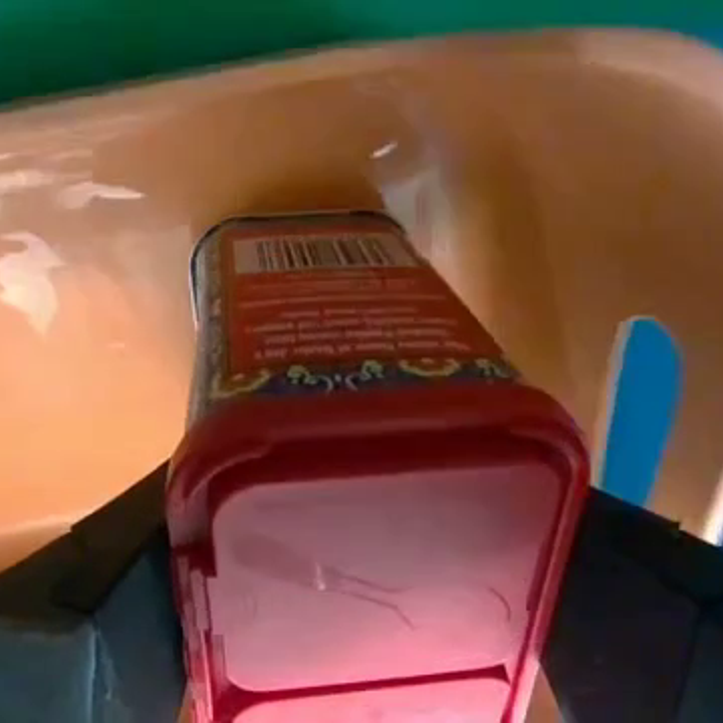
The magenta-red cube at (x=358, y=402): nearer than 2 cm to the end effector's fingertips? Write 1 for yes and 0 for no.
0

